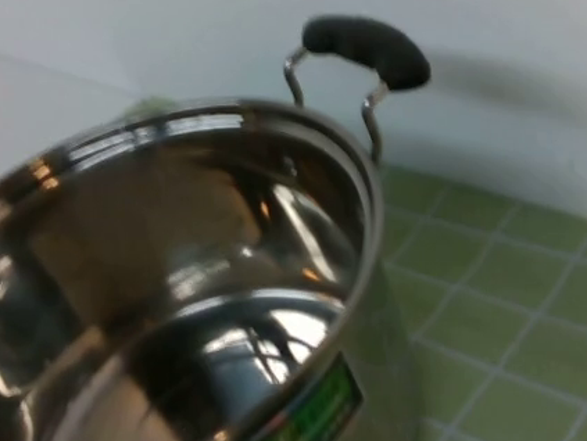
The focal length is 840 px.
1. How far off is the spot at (233,201) from whoever took this picture? No need to be exact.
About 46 centimeters
2. Could you figure out which of the spot at (261,420) and the spot at (557,255) is farther away?
The spot at (557,255)
3. Say the depth of the spot at (213,128). No need to be exact.
About 44 centimeters
